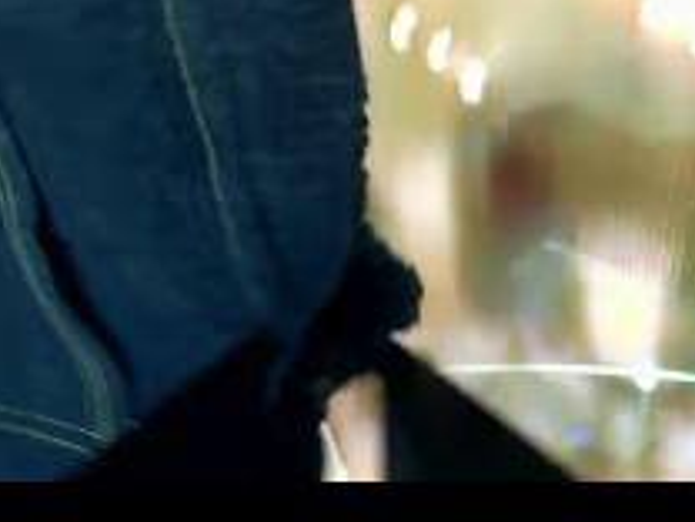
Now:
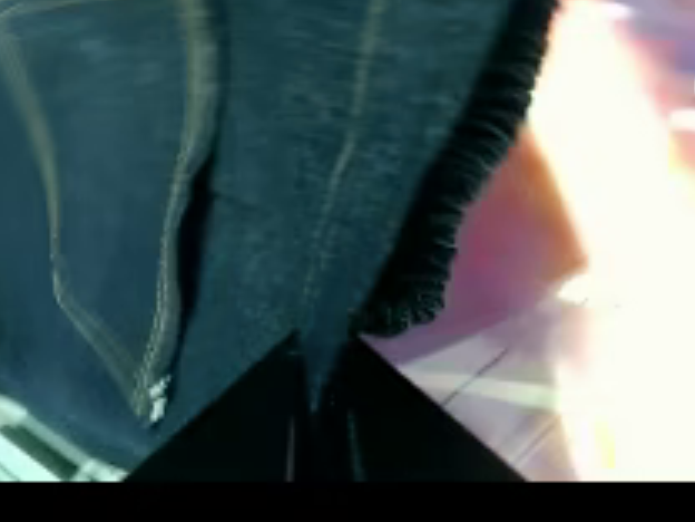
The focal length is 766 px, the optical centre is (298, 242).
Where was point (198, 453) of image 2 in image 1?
on the gripper
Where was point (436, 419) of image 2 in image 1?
on the gripper
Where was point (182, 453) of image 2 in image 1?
on the gripper
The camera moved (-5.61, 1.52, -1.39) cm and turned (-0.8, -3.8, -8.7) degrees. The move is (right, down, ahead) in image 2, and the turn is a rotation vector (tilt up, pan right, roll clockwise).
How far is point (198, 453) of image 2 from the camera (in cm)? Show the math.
In image 1: it moves with the camera, so can't triangulate
Estimated depth ≈ 11.0 cm
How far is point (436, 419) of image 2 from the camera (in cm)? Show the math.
In image 1: it moves with the camera, so can't triangulate
Estimated depth ≈ 12.1 cm
